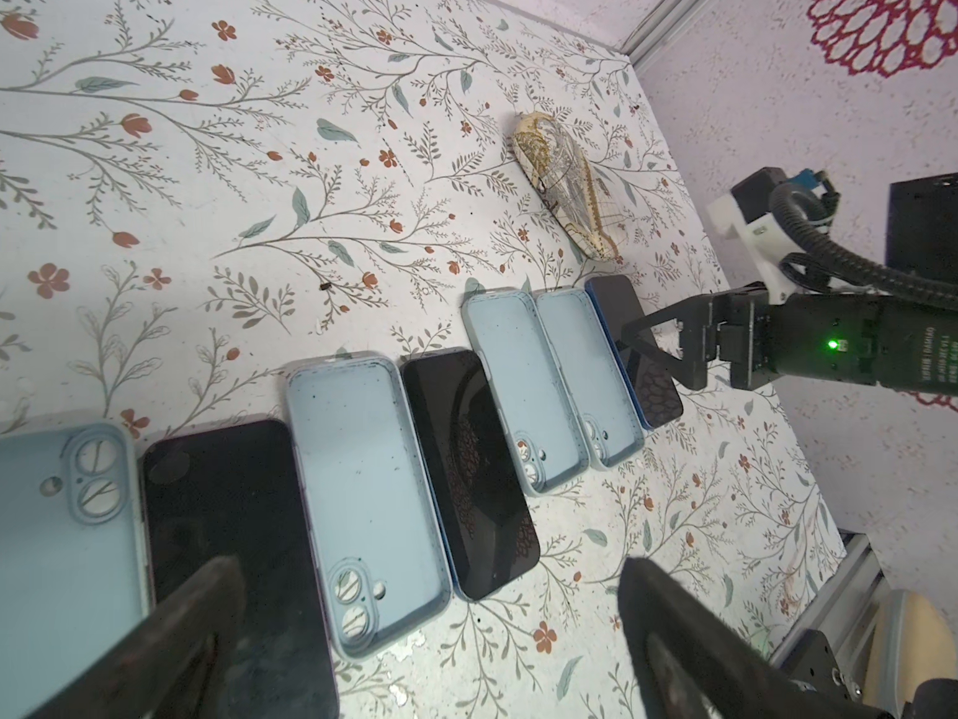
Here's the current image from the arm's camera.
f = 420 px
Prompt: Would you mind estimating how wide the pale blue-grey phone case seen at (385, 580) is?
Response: ~73 mm

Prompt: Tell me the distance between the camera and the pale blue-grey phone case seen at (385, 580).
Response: ~235 mm

